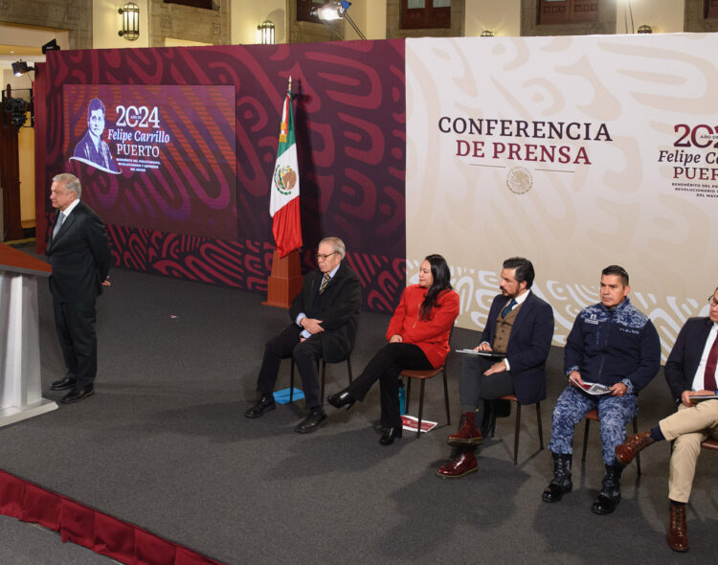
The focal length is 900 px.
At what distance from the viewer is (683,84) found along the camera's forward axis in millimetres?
6066

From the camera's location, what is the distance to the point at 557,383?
6059 millimetres

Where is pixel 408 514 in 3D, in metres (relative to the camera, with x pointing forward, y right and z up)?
(4.01, 0.22, -1.04)

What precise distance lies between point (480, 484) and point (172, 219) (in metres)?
5.82

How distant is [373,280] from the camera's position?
7.97 m

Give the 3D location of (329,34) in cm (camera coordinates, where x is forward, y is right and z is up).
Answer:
(1659, -54, 458)

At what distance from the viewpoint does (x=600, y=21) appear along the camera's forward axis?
14430 mm

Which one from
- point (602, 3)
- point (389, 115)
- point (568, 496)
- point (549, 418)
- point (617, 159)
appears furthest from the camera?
point (602, 3)

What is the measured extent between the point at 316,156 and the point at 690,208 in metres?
3.39

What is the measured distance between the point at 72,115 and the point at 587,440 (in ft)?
24.2

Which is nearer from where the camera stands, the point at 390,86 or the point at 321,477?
the point at 321,477

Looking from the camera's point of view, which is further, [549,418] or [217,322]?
[217,322]

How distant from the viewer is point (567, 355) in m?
4.50

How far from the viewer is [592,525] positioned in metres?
3.91

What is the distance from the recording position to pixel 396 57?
7477mm

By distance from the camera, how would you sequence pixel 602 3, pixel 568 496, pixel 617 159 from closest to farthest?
pixel 568 496 < pixel 617 159 < pixel 602 3

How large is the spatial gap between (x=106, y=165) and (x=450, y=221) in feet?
14.1

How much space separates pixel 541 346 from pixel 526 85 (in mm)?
2861

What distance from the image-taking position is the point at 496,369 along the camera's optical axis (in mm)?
4582

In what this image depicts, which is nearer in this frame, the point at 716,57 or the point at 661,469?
the point at 661,469

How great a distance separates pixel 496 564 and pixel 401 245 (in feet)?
14.4

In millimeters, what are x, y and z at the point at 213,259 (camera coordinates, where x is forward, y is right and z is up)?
(9117, -1484, 238)

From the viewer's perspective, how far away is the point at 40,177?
34.5 feet
